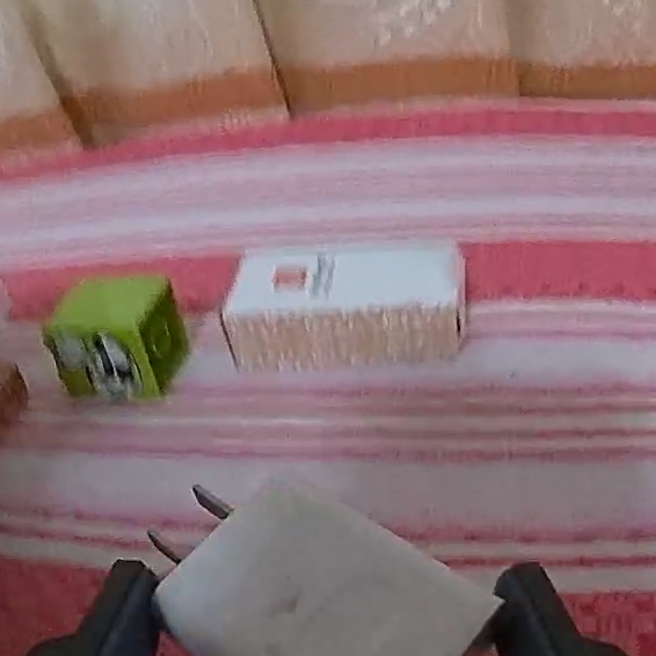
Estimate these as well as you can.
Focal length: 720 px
In the image, is the green cube @ (x=116, y=336) down or up with respect to the white charger? Answer: Up.
Which horizontal direction should the green cube @ (x=116, y=336) be moved so that it is in the centre of the image, not off to one side? Answer: Right.
Is the green cube @ (x=116, y=336) narrower than 1 inch or not? Answer: No.
Would a person carrying the white charger over to the green cube @ (x=116, y=336) have to move it toward the right or the left side of the photo? Answer: Left.
If the white charger stays put, does the green cube @ (x=116, y=336) need a nudge closer to the camera or farther from the camera to meet it? Answer: Closer.
